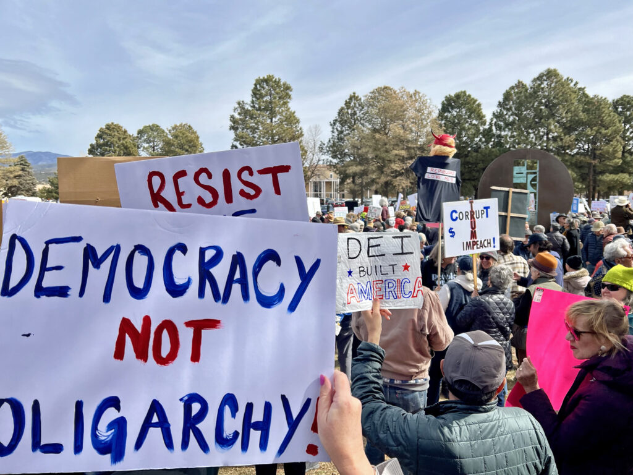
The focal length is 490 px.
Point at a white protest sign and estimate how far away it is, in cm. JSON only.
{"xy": [219, 184], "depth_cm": 155.0}
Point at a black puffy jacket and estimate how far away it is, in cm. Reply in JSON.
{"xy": [490, 318], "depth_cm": 302.1}
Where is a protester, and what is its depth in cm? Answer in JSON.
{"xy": [407, 354], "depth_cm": 261.5}
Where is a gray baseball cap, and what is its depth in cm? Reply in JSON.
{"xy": [475, 360], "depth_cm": 148.8}
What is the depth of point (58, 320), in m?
1.255
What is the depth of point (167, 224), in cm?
132.2
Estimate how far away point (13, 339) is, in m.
1.233
